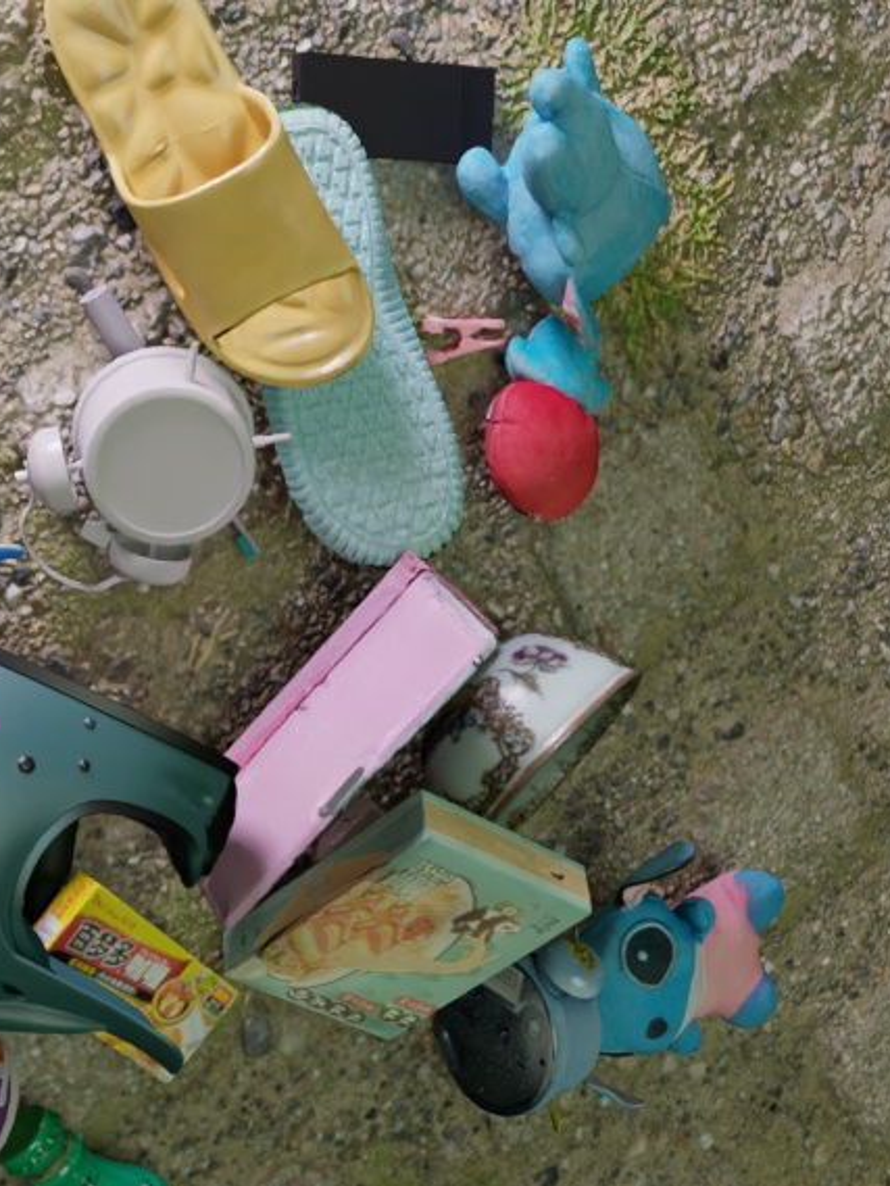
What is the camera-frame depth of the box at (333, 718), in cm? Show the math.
Edge pixels: (466, 597), (203, 888)
True span parallel to the image plane ≈ 23.5 cm
Span in pixels = √((466 − 203)² + (888 − 597)²) = 392 px
Focal length ≈ 1910 px
Depth = focal length × true span / span in pixels = 1910 × 23.5 / 392 = 114.5 cm
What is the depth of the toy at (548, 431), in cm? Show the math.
Edge pixels: (562, 317), (527, 516)
True span parallel to the image plane ≈ 13.0 cm
Span in pixels = √((562 − 527)² + (516 − 317)²) = 202 px
Depth = focal length × true span / span in pixels = 1910 × 13.0 / 202 = 122.9 cm
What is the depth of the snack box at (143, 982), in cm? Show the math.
Edge pixels: (41, 915), (204, 1040)
True span parallel to the image plane ≈ 12.7 cm
Span in pixels = √((204 − 41)² + (1040 − 915)²) = 205 px
Depth = focal length × true span / span in pixels = 1910 × 12.7 / 205 = 118.3 cm
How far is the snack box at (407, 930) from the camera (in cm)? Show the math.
Edge pixels: (223, 971), (585, 873)
True span parallel to the image plane ≈ 23.7 cm
Span in pixels = √((585 − 223)² + (971 − 873)²) = 375 px
Depth = focal length × true span / span in pixels = 1910 × 23.7 / 375 = 120.7 cm
